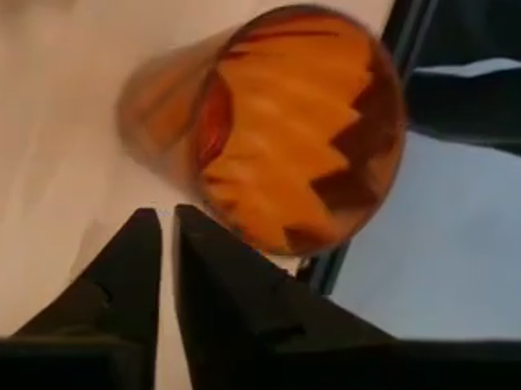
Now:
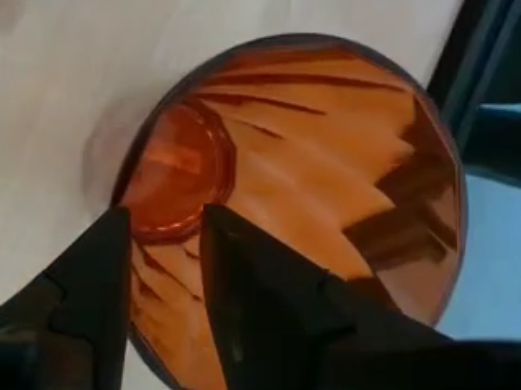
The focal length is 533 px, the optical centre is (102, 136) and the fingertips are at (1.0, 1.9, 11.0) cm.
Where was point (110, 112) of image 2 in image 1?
[143, 71]
